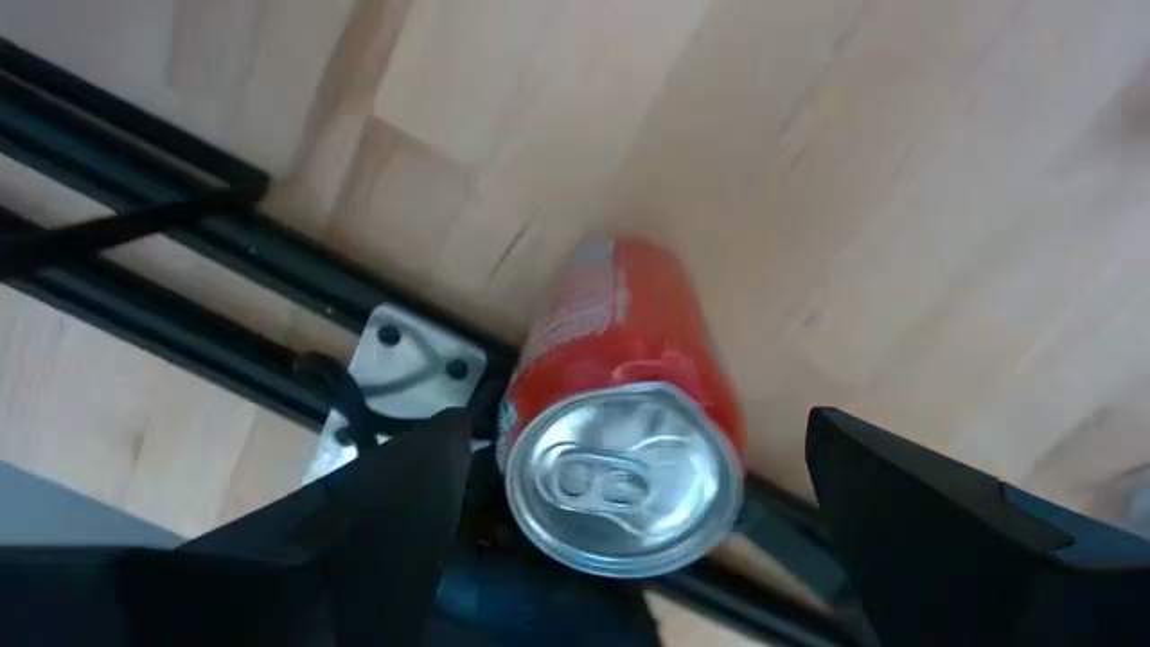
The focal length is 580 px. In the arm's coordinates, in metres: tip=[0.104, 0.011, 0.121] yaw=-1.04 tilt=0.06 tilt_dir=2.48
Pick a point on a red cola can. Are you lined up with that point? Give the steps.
Red cola can: pixel (620, 448)
Where the gripper would land: (631, 379)
Gap right in the image ≈ -0.003 m
Gap up in the image ≈ -0.017 m
Image right, in the arm's axes = (cos(yaw), sin(yaw)) = (cos(-1.04), sin(-1.04)) = (0.506, -0.862)
Image up, in the arm's axes = (-sin(yaw), cos(yaw)) = (0.862, 0.506)
Move = gap right * image right + gap up * image up = -0.003 * (0.506, -0.862) + (-0.017) * (0.862, 0.506) = (-0.016, -0.006) m
New position = tip + move = (0.104, 0.011) + (-0.016, -0.006) = (0.088, 0.005) m
Distance to move = sqrt((-0.016)^2 + (-0.006)^2) = 0.017 m
Lined up (within 0.02 m)? 0.017 < 0.02, so yes
